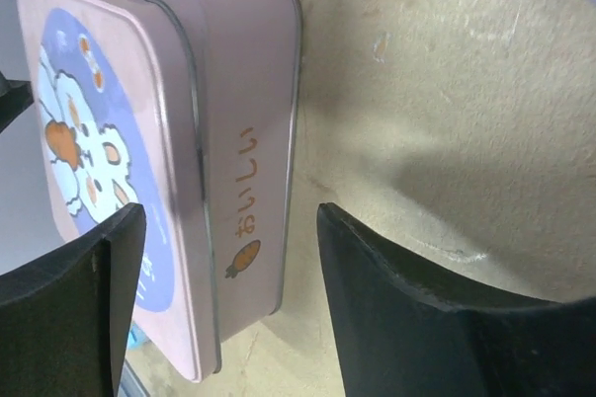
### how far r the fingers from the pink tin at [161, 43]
6.1 cm.

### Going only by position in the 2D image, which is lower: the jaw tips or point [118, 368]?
Point [118, 368].

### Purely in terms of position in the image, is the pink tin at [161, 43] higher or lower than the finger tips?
Higher.

